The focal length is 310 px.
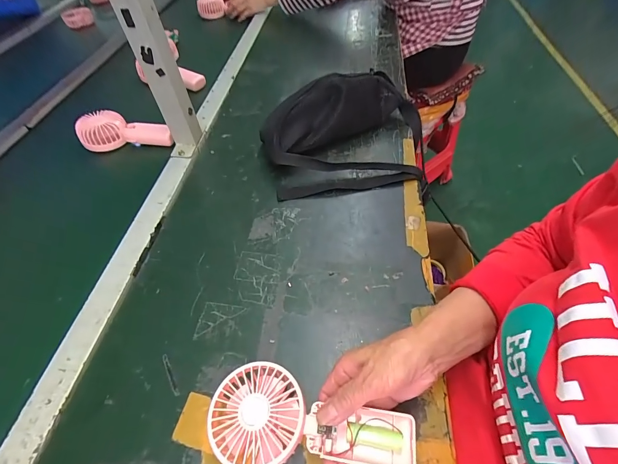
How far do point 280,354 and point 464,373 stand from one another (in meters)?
0.203

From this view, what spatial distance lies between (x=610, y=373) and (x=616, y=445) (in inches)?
1.39

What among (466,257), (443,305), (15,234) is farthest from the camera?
(466,257)

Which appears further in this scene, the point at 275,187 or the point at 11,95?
the point at 11,95

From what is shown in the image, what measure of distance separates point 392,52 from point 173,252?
2.365 ft

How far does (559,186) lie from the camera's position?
1311 millimetres

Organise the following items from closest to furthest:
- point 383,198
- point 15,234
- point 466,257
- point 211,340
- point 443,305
1. point 443,305
2. point 211,340
3. point 383,198
4. point 15,234
5. point 466,257

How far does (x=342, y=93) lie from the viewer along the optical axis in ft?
1.744

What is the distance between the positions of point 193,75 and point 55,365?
0.636m

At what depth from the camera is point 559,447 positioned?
0.654 feet

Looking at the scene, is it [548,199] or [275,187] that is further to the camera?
[548,199]

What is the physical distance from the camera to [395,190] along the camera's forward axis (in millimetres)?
498

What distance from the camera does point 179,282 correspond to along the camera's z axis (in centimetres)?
42.4

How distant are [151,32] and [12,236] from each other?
68.0 cm

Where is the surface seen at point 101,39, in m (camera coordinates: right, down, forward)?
(-0.715, -0.662, 1.080)

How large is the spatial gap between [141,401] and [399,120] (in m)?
0.605

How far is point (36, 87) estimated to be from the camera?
1084mm

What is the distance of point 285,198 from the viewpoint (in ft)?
1.651

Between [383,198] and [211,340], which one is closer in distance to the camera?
[211,340]

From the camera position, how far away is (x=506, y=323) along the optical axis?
10.54 inches

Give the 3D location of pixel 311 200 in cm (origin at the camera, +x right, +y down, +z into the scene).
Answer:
(0.4, -5.0, 49.8)

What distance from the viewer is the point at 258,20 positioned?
0.914m

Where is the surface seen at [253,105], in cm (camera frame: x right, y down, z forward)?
(-11.9, -27.3, 67.5)
